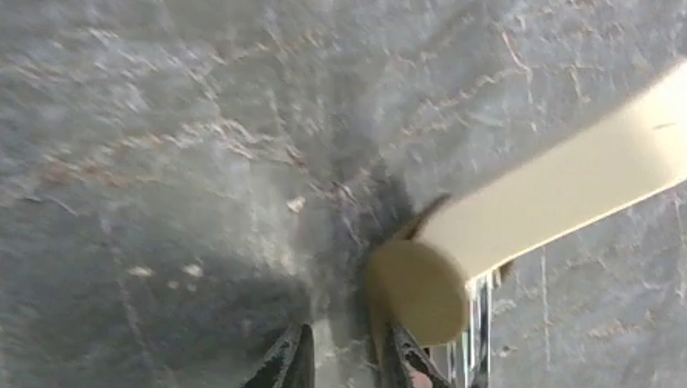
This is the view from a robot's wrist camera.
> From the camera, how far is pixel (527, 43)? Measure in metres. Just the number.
0.18
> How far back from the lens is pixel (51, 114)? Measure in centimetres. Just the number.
11
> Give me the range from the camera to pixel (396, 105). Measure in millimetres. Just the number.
155
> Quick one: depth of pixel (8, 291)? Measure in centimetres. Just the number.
11
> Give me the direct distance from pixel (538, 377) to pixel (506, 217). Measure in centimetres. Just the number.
10
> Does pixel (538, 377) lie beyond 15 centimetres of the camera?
yep
